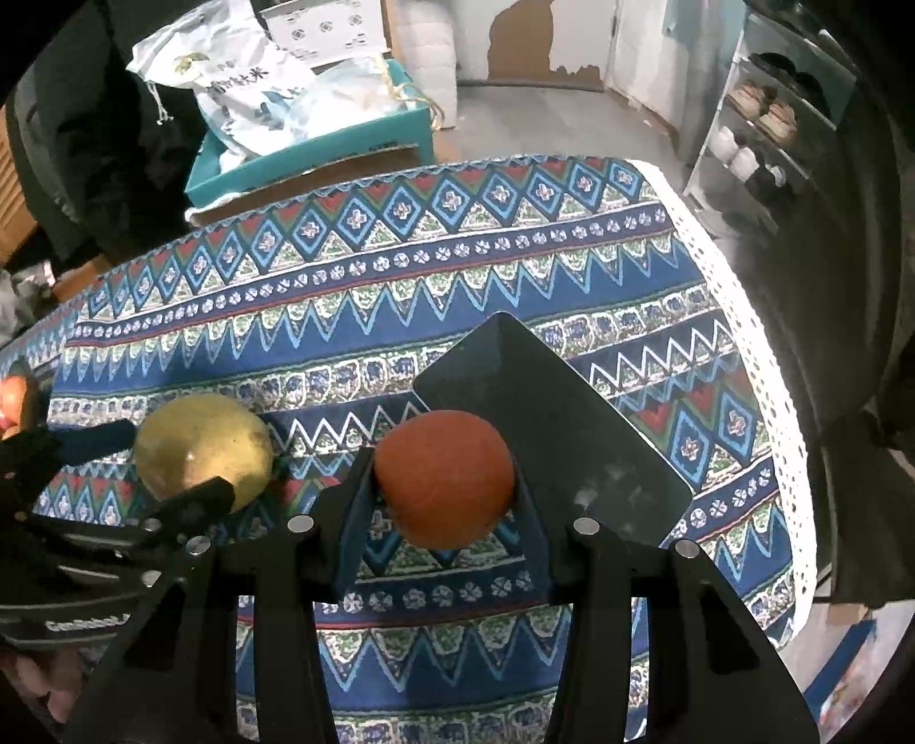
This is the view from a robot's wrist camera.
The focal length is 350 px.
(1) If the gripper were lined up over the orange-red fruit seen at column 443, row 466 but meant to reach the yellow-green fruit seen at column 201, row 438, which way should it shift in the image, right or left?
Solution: left
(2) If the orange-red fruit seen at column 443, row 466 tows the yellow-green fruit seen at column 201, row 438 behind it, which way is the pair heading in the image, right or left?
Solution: right
